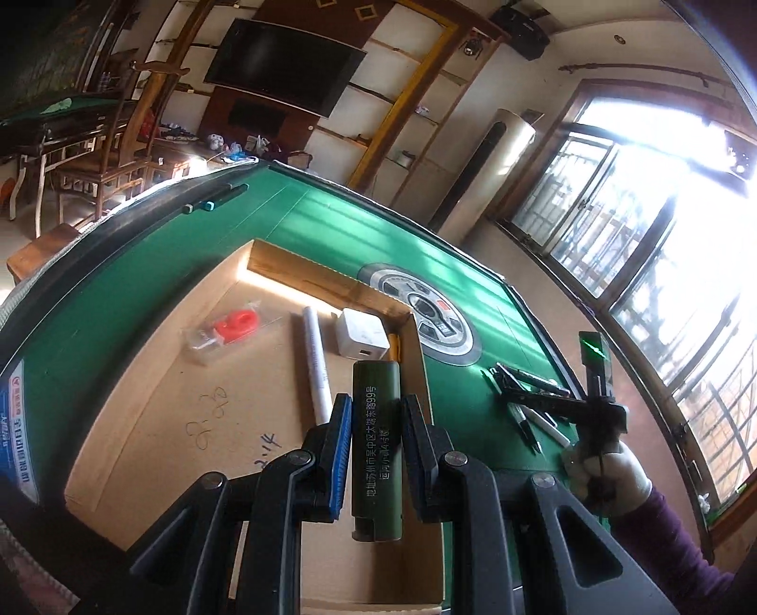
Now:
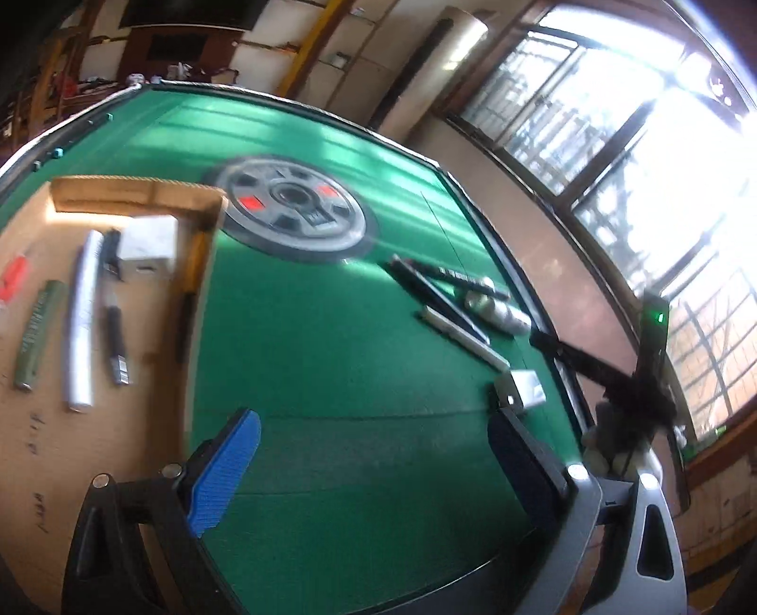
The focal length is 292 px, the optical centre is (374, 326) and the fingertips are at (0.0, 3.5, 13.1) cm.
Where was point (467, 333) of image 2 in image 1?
[544, 419]
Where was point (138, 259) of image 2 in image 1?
[365, 345]
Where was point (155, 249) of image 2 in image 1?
[376, 340]
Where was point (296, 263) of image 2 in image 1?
[442, 363]
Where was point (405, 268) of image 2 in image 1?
[504, 372]
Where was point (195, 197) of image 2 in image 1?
[390, 306]
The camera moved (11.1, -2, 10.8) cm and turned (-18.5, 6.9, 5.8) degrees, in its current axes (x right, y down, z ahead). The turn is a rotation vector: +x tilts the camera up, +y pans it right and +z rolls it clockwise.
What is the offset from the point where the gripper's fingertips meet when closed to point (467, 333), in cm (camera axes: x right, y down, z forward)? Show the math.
Same point in image 1: (544, 419)
Lens distortion: too large to triangulate
Depth by eye ≈ 30.6 cm
Right of the camera ≈ 10.1 cm
Down from the camera ≈ 0.7 cm
Offset = (right, down, depth) - fingertips = (10.1, 0.7, 30.6) - (0.0, 3.5, 13.1) = (10.1, -2.8, 17.5) cm
Between the fingers? no
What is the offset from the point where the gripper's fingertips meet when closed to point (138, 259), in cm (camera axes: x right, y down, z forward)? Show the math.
Same point in image 1: (365, 345)
Lens distortion: too large to triangulate
Depth by eye ≈ 14.4 cm
Right of the camera ≈ -15.8 cm
Down from the camera ≈ -4.5 cm
Offset = (right, down, depth) - fingertips = (-15.8, -4.5, 14.4) - (0.0, 3.5, 13.1) = (-15.8, -8.0, 1.3) cm
Between the fingers? no
